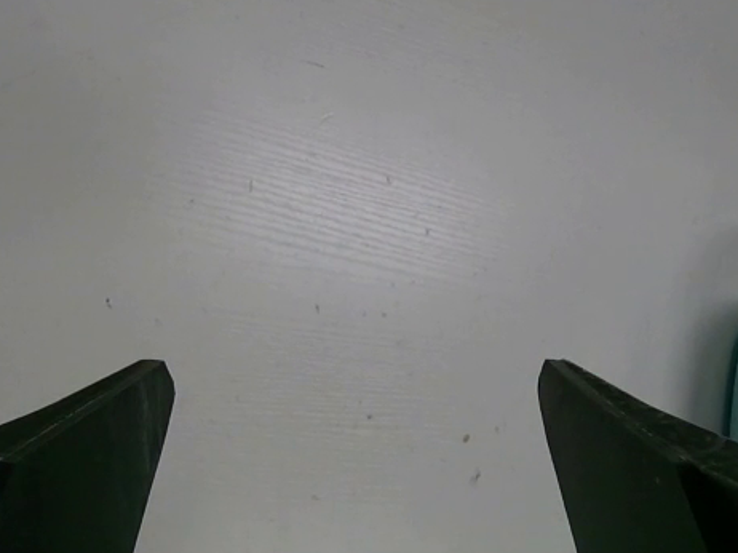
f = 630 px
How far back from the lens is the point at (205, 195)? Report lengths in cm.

It's about 35.3cm away.

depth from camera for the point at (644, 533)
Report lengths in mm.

Approximately 92mm.

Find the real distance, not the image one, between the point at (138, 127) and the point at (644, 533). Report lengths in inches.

Straight line: 12.7in.

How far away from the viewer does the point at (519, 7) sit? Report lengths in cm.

I'd say 45.2cm.

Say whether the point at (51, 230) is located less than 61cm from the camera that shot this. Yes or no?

yes

